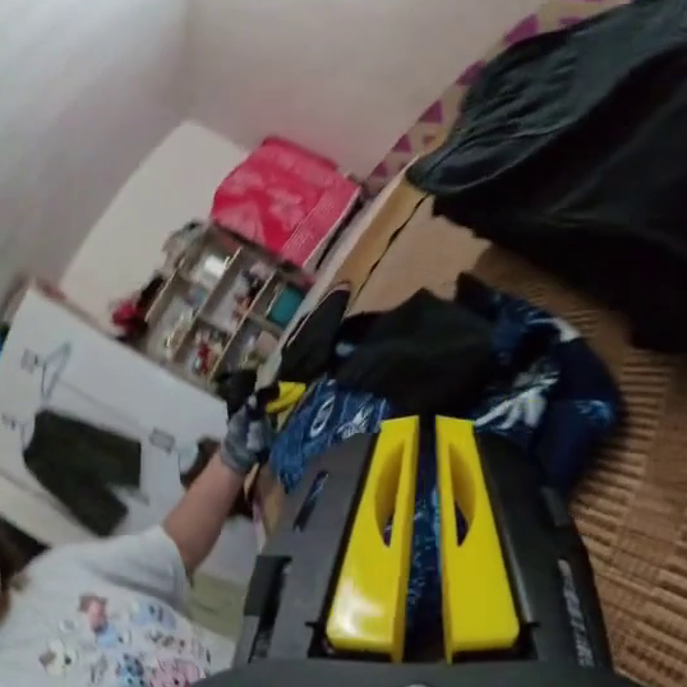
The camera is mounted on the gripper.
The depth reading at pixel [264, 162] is 9.2ft.
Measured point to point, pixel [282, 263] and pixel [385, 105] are 4.5ft apart.
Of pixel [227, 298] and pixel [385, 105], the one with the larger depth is pixel [227, 298].
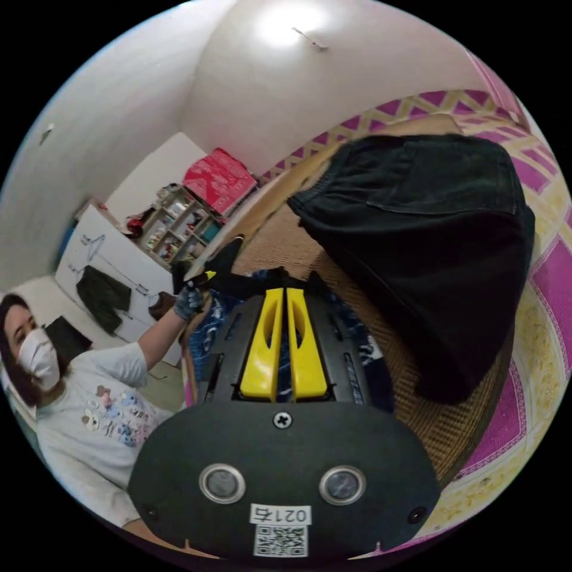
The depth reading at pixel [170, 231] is 7.1ft.
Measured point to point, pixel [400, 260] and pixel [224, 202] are 8.9ft apart.
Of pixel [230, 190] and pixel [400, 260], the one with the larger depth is pixel [230, 190].
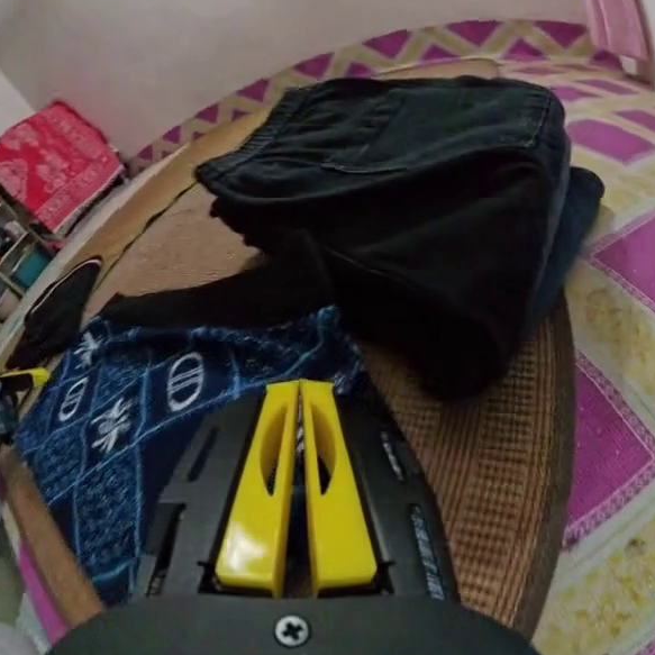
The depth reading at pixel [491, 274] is 0.5ft.
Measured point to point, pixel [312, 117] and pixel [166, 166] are 5.3ft apart.
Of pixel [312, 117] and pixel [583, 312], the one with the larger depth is pixel [312, 117].
